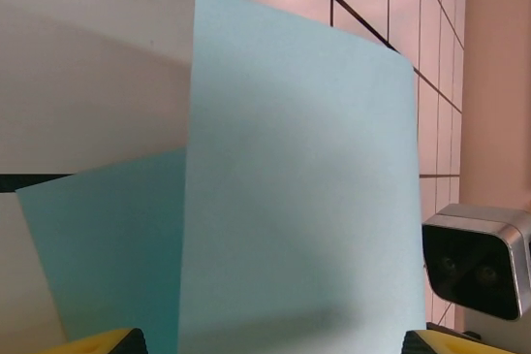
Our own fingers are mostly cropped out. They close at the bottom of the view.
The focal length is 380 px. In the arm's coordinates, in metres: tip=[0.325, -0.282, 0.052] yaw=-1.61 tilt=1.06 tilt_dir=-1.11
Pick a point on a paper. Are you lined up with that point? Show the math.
Paper: pixel (303, 261)
Spot straight below the gripper: (274, 347)
Error right in the image ≈ 0.004 m
Error up in the image ≈ 0.021 m
Image right, in the arm's axes = (cos(yaw), sin(yaw)) = (cos(-1.61), sin(-1.61)) = (-0.039, -0.999)
Image up, in the arm's axes = (-sin(yaw), cos(yaw)) = (0.999, -0.039)
Move = error right · image right + error up · image up = 0.004 · (-0.039, -0.999) + 0.021 · (0.999, -0.039) = (0.021, -0.005) m
New position = tip + move = (0.325, -0.282) + (0.021, -0.005) = (0.346, -0.287) m
Distance to move = √(0.021² + (-0.005)²) = 0.022 m
Lined up (within 0.02 m)? 0.022 ≥ 0.02, so no
